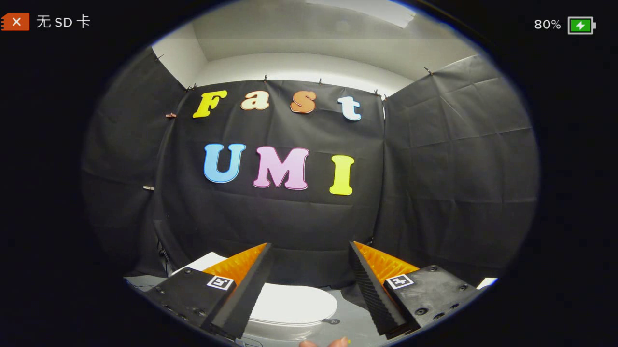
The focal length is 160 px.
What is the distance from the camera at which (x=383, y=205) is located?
1.086 m

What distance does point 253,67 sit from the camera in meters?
1.105

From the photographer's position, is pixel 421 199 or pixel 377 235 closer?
pixel 421 199

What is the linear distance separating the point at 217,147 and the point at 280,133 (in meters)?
0.495

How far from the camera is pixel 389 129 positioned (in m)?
1.128

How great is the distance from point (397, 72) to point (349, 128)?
1.601 m

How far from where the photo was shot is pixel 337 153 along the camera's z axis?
1.102 meters

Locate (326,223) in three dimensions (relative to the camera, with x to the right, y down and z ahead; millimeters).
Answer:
(92, 383, 1040)

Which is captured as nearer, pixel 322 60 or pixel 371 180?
pixel 371 180

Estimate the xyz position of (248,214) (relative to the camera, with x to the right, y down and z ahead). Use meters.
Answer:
(-0.449, 0.301, 0.979)

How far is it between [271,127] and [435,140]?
3.766ft

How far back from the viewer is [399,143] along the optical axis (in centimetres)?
103.2

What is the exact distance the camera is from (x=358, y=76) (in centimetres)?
128.0

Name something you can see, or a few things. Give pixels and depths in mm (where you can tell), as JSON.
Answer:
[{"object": "small square black-and-white marker", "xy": [220, 283]}, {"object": "grey floor", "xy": [350, 320]}, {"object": "toilet lid", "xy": [294, 303]}, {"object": "black cloth wall", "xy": [434, 168], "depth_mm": 746}, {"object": "white ceiling", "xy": [299, 37]}]

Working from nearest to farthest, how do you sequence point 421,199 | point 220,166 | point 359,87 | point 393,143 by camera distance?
point 421,199
point 220,166
point 393,143
point 359,87

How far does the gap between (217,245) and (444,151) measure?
69.02 inches

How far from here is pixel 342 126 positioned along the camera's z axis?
1.136 m

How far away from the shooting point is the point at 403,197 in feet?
3.084
